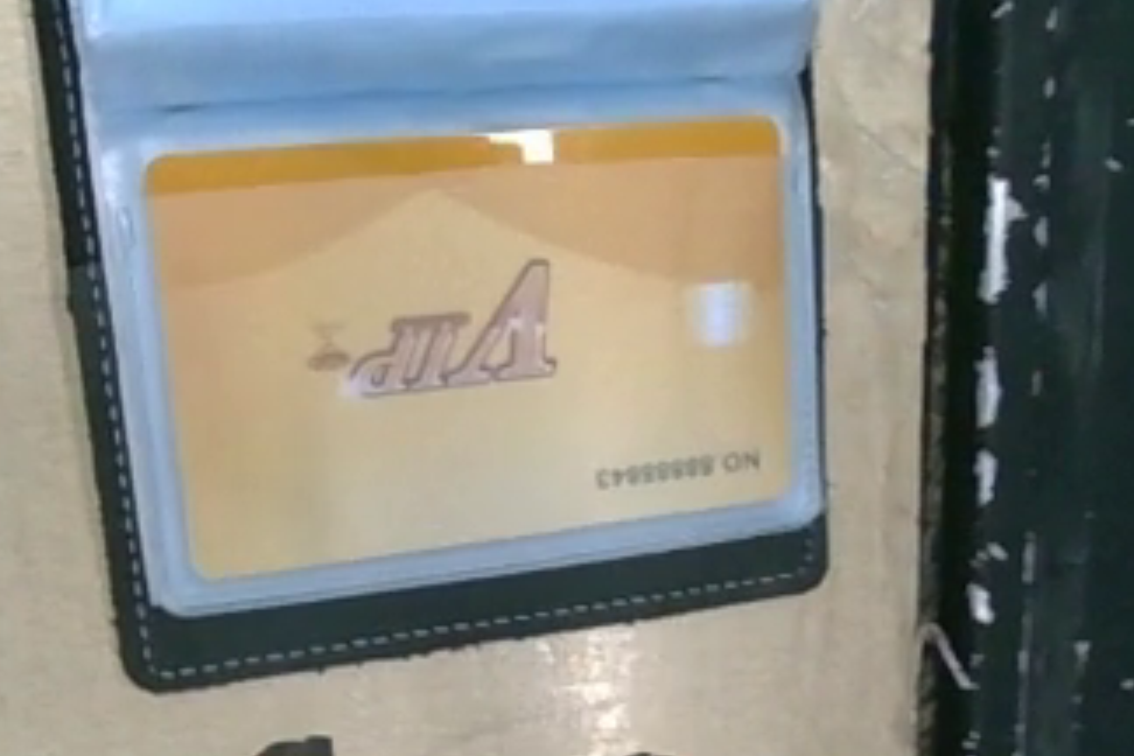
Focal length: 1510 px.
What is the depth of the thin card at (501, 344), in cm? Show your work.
Real size ≈ 8.6 cm
Edge pixels: (165, 369), (790, 324)
Size in pixels = sqrt((790 - 165)^2 + (369 - 324)^2) = 627 px
Depth = focal length * real size / size in pixels = 1510 * 8.6 / 627 = 20.7 cm
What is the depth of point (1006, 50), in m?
0.221
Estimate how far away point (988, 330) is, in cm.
23.0
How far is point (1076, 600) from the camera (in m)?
0.245
